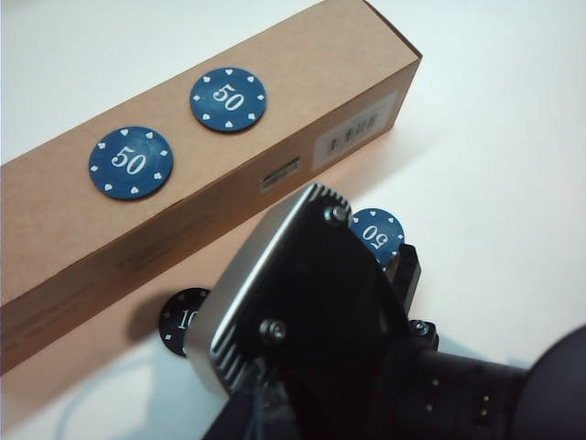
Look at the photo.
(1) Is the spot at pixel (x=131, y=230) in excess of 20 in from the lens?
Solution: No
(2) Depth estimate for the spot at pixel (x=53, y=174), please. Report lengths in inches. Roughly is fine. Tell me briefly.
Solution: Around 8 in.
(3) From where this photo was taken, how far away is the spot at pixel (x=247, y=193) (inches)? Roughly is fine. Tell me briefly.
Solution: 9 in from the camera.
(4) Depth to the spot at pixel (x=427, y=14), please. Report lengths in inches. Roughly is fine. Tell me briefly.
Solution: 13 in or so.
